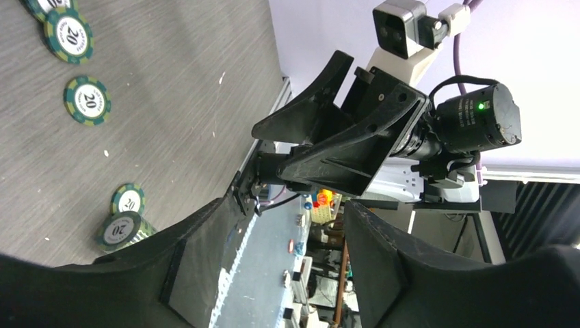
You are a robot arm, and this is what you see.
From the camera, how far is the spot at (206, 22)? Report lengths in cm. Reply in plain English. The depth is 40.6 centimetres.
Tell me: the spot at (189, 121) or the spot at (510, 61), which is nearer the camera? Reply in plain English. The spot at (189, 121), I think.
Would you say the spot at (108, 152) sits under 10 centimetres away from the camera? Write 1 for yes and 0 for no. 0
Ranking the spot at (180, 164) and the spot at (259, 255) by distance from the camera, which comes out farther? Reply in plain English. I think the spot at (259, 255).
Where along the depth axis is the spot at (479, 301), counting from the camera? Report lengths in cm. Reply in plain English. The camera is 4.3 centimetres from the spot at (479, 301).
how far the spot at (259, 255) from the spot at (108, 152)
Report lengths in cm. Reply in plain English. Around 43.3 centimetres, point to point.
